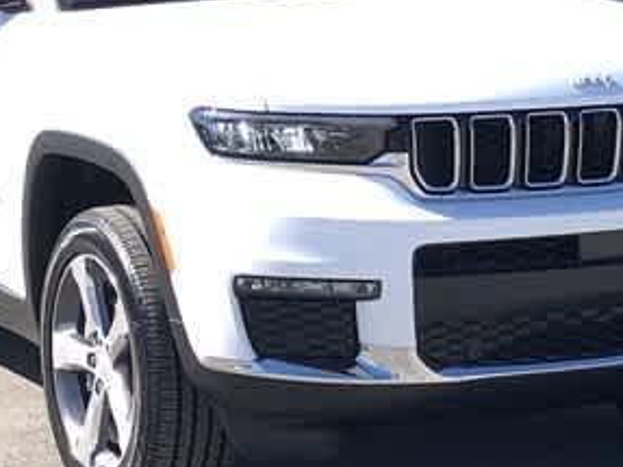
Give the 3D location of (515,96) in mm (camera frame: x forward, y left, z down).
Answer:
(5475, -457, -306)

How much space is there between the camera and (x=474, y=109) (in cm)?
543

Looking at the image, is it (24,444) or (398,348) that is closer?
(398,348)

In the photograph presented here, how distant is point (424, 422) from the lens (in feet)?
18.3

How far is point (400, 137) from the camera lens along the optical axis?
5.40 m

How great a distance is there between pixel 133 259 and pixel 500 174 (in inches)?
34.8

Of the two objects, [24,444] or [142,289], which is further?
[24,444]

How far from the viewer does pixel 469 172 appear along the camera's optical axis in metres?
5.47

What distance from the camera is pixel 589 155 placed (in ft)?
18.4

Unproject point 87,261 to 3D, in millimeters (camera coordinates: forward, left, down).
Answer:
(5933, 543, 68)

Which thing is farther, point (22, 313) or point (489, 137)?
point (22, 313)

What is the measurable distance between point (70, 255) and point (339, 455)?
3.29 feet

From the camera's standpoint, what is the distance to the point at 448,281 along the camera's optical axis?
5403 millimetres

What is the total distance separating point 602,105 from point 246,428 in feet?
3.62

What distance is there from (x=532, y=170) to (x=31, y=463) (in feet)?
5.67

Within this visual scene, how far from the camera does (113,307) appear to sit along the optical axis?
5968mm

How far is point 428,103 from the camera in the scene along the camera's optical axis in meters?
5.41

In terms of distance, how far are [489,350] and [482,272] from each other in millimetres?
197

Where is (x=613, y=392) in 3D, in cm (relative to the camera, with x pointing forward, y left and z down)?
(566, -70, 37)

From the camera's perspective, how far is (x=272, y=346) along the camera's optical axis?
5.47m

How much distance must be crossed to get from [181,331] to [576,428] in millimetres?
1639
